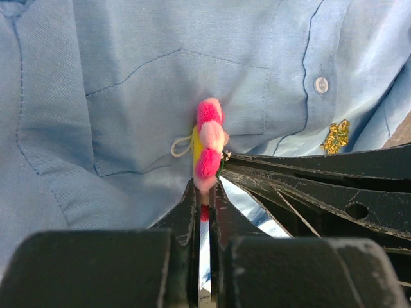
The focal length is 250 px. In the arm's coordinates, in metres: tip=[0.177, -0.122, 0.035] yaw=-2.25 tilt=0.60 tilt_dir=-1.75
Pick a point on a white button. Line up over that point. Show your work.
White button: pixel (321, 84)
Where the gripper would land: (184, 162)
Offset right in the image ≈ 0.118 m
Offset up in the image ≈ 0.034 m
Image right, in the arm's axes = (cos(yaw), sin(yaw)) = (cos(-2.25), sin(-2.25)) = (-0.628, -0.778)
Image up, in the arm's axes = (-sin(yaw), cos(yaw)) = (0.778, -0.628)
Move = offset right × image right + offset up × image up = 0.118 × (-0.628, -0.778) + 0.034 × (0.778, -0.628) = (-0.048, -0.113) m
Target = tip + move = (0.177, -0.122) + (-0.048, -0.113) = (0.129, -0.235) m
Length of the move = √((-0.048)² + (-0.113)²) = 0.123 m
Lined up to begin with (within 0.02 m)? 0.123 ≥ 0.02, so no
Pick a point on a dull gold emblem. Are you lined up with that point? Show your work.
Dull gold emblem: pixel (336, 136)
Where the gripper would land: (184, 162)
Offset right in the image ≈ 0.167 m
Offset up in the image ≈ -0.028 m (measured parallel to the ground, though from here the point appears above the landing spot)
Image right, in the arm's axes = (cos(yaw), sin(yaw)) = (cos(-2.25), sin(-2.25)) = (-0.628, -0.778)
Image up, in the arm's axes = (-sin(yaw), cos(yaw)) = (0.778, -0.628)
Move = offset right × image right + offset up × image up = 0.167 × (-0.628, -0.778) + (-0.028) × (0.778, -0.628) = (-0.127, -0.112) m
Target = tip + move = (0.177, -0.122) + (-0.127, -0.112) = (0.050, -0.234) m
Length of the move = √((-0.127)² + (-0.112)²) = 0.169 m
Lined up (within 0.02 m)? 0.169 ≥ 0.02, so no
